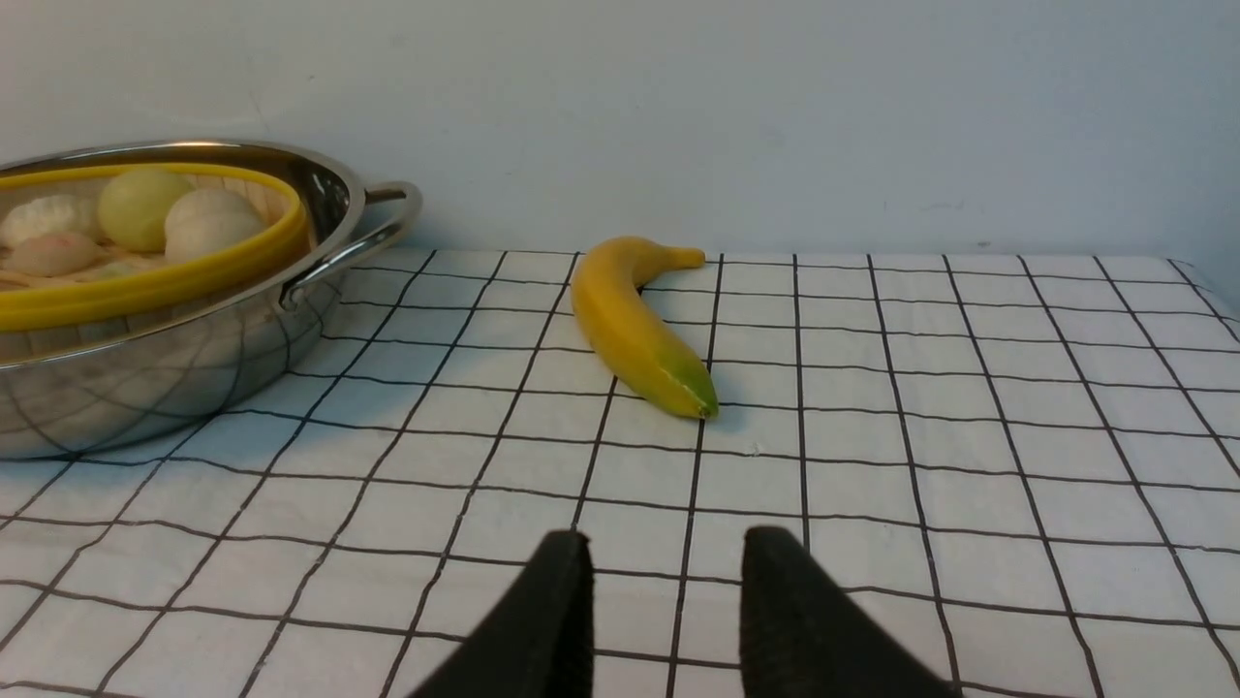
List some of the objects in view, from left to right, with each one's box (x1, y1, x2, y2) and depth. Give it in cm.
metal bowl: [0, 141, 422, 460], 40.4 cm
yellow bowl: [0, 163, 312, 360], 36.7 cm
beige round object: [0, 194, 102, 249], 50.4 cm
beige round object: [5, 233, 101, 278], 48.5 cm
beige round object: [164, 188, 260, 236], 47.9 cm
beige round object: [165, 210, 266, 264], 45.1 cm
yellow banana: [571, 237, 719, 419], 43.7 cm

